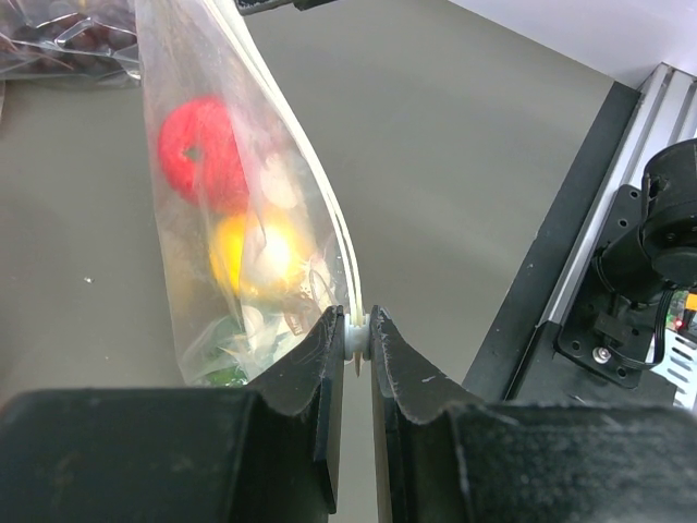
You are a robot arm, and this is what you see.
The Euclidean distance from point (263, 241) to the zip strip at (327, 201) measures 44 mm.
Taking depth into account, point (283, 37) and point (535, 312) are 401 mm apart.
The zip strip at (327, 201) has a depth from the camera of 151 mm.
From the lens, point (438, 264) is about 381 mm away.
